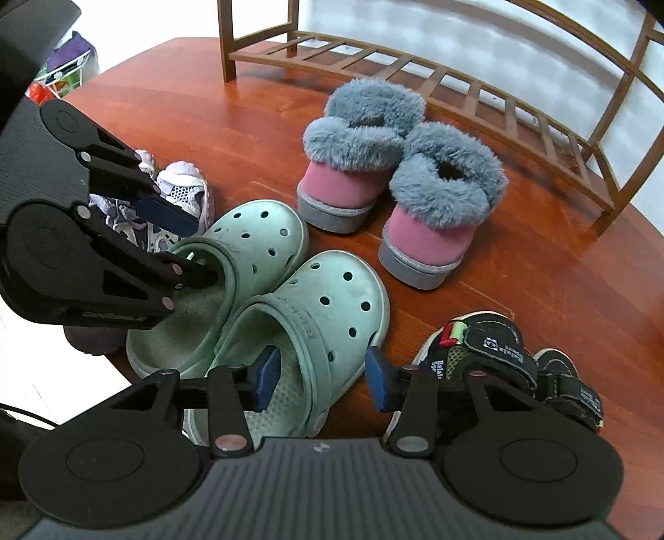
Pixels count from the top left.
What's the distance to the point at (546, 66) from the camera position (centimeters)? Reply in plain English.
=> Relative to the camera, the point at (546, 66) sits at a depth of 35.5 cm.
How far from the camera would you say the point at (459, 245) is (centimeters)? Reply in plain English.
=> The distance between the lens and the point at (459, 245) is 22.2 cm.
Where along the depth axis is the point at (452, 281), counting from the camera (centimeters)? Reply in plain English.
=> The camera sees the point at (452, 281) at a depth of 26.0 cm.
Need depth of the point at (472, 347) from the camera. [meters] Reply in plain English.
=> Measured from the camera, the point at (472, 347) is 0.171 m away.
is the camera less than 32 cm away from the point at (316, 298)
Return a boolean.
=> True
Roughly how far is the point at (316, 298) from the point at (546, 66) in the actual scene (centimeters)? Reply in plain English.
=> The 3D distance between the point at (316, 298) and the point at (546, 66) comes to 61.0 cm.
